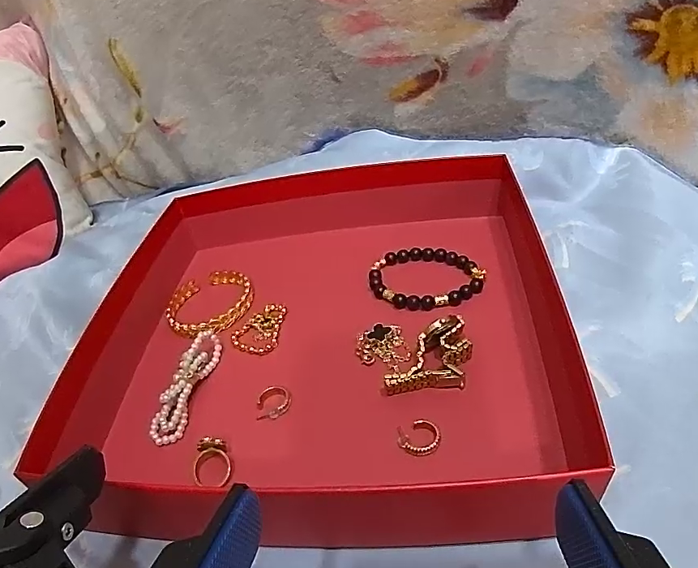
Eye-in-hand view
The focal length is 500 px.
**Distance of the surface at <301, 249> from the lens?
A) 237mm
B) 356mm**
B

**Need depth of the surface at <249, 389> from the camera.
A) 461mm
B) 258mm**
B

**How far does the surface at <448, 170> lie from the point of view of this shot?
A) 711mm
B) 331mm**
B

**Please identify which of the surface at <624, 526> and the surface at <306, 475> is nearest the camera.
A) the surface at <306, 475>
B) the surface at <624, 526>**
B

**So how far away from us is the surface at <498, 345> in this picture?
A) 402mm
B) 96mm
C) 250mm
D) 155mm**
C

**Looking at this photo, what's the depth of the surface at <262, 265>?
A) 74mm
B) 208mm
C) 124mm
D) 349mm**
D

